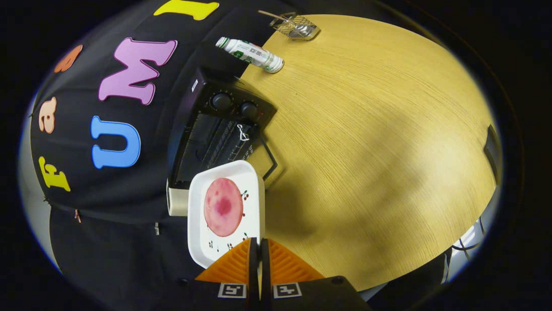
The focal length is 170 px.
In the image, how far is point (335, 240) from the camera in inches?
9.04

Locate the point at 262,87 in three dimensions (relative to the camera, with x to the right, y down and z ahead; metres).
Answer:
(-0.038, -0.237, 0.467)

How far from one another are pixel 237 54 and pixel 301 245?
516 mm

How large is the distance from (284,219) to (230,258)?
0.797 ft

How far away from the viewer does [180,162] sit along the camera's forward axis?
35.7 cm

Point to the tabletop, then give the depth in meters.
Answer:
(379,160), 0.210 meters

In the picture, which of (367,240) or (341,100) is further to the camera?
(341,100)

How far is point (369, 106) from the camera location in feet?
0.755

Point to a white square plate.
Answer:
[249, 178]

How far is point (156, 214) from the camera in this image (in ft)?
2.294

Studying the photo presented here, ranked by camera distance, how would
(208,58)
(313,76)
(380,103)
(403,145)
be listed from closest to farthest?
(403,145), (380,103), (313,76), (208,58)

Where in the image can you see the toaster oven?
(218,129)

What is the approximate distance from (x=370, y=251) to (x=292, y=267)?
18.5 centimetres

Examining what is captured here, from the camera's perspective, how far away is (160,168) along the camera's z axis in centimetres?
75.4

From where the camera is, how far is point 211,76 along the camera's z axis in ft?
0.991

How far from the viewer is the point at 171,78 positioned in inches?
21.03

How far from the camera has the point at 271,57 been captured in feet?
1.221

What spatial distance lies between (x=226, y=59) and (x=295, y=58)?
1.311ft

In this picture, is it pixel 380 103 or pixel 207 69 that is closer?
pixel 380 103

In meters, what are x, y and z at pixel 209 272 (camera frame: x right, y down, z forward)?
(-0.040, 0.082, 0.072)
